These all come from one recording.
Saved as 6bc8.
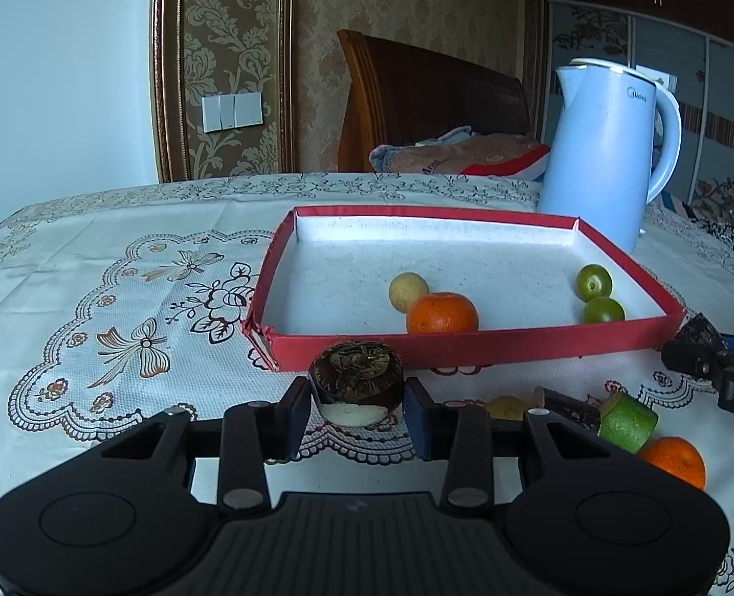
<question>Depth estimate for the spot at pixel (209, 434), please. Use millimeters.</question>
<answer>Roughly 90 millimeters.</answer>
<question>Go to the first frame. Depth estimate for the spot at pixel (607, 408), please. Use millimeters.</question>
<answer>It's roughly 162 millimeters from the lens.</answer>
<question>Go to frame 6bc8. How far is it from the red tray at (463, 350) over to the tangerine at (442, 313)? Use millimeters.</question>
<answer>They're about 25 millimeters apart.</answer>
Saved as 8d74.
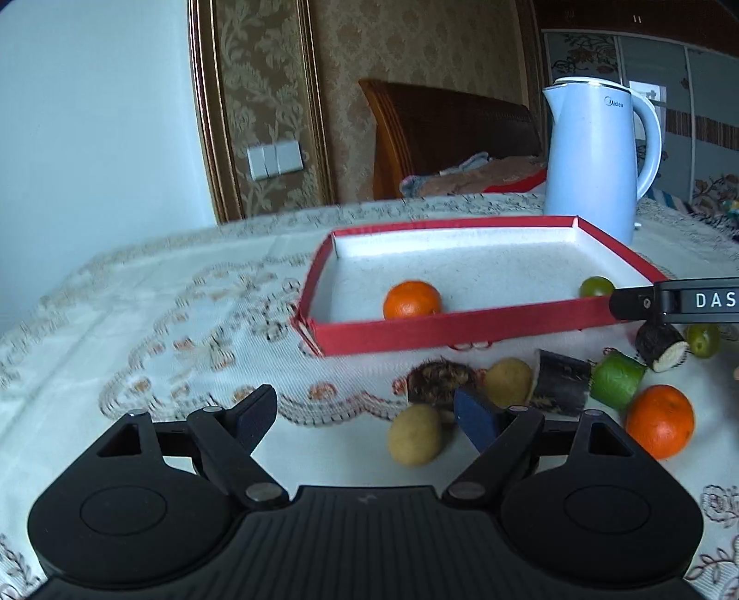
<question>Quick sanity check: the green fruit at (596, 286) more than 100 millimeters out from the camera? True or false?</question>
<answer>true</answer>
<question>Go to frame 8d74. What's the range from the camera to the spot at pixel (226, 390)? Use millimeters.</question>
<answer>That's 219 millimeters.</answer>
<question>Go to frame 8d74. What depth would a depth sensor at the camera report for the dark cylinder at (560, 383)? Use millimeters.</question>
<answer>160 millimeters, roughly.</answer>
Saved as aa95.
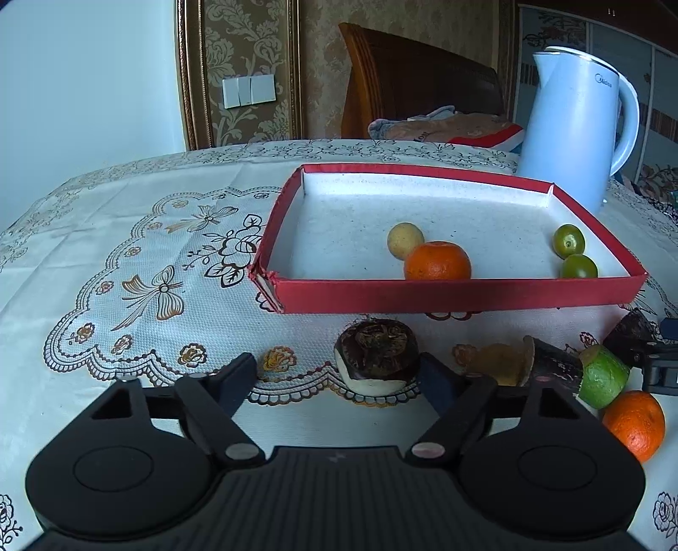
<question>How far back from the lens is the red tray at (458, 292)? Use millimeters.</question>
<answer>Maybe 180 millimeters.</answer>
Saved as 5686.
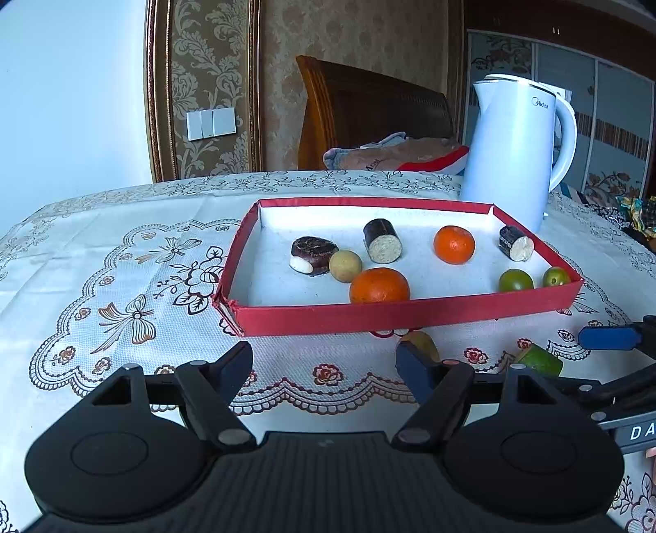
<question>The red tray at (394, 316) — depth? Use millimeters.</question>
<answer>It's about 205 millimeters away.</answer>
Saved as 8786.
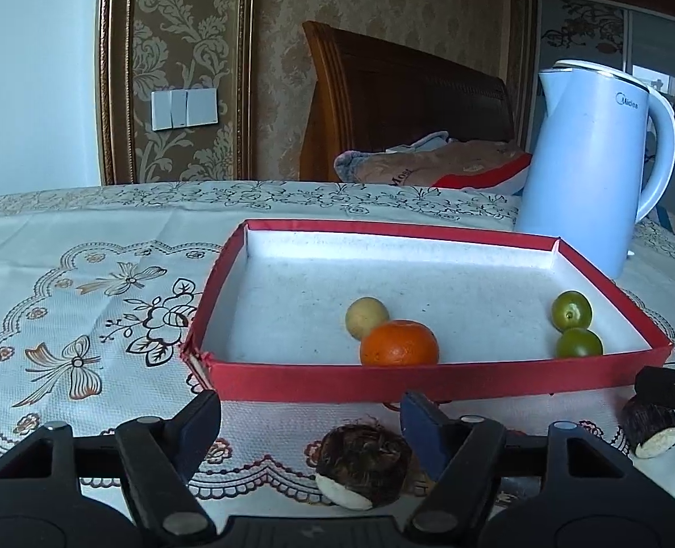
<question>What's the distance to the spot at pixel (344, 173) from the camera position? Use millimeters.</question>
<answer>The camera is 1187 millimeters from the spot at pixel (344, 173).</answer>
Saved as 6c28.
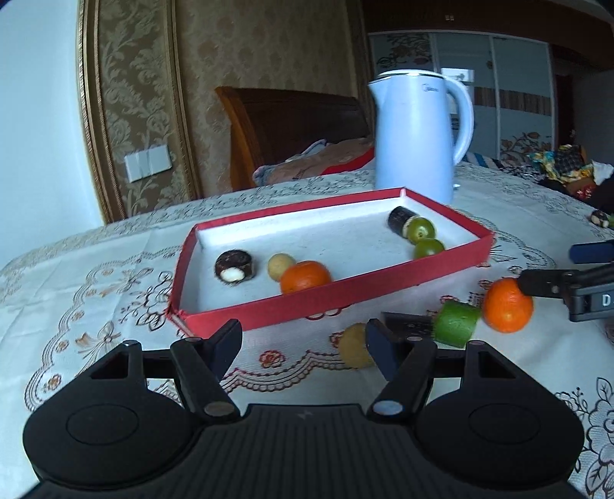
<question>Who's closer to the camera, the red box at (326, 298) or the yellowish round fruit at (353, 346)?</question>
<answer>Pretty sure it's the yellowish round fruit.</answer>
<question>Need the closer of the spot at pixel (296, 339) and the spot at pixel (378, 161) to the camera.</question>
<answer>The spot at pixel (296, 339) sits closer.</answer>
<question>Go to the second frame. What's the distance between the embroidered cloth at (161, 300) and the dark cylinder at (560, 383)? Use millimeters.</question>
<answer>That's roughly 400 millimeters.</answer>
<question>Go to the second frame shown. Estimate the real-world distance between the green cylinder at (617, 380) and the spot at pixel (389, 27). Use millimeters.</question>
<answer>Somewhere around 1544 millimeters.</answer>
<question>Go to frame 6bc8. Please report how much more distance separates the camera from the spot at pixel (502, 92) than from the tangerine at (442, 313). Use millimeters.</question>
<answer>1734 millimeters more distance.</answer>
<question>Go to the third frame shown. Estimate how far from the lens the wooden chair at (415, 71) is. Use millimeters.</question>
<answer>The wooden chair at (415, 71) sits about 1190 millimeters away.</answer>
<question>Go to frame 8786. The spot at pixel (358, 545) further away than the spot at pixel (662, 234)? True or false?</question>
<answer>false</answer>
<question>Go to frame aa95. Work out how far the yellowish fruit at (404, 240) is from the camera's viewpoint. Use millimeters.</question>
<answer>It's about 227 millimeters away.</answer>
